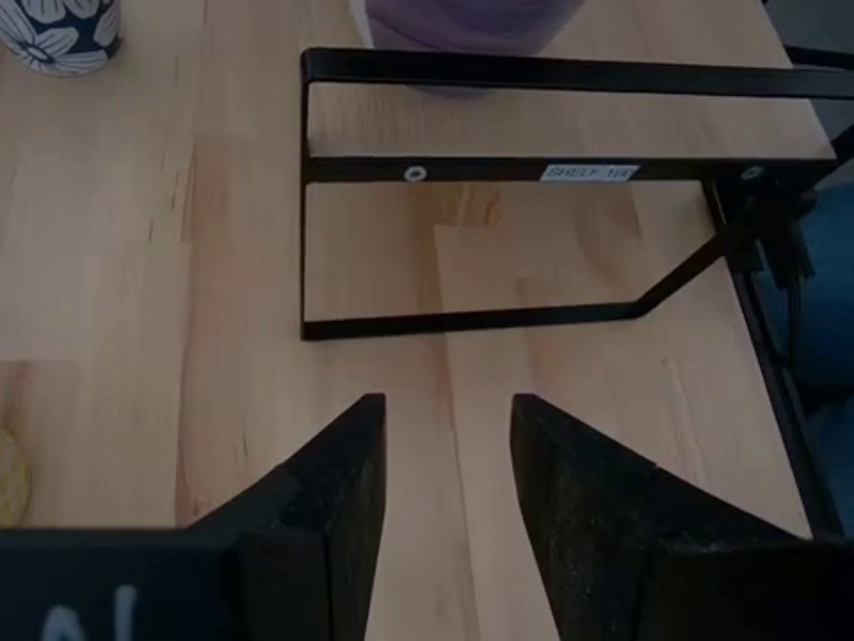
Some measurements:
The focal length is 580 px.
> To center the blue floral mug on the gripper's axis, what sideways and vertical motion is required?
Left by 20.0 cm, up by 9.9 cm
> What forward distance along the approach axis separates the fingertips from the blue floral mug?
24.9 cm
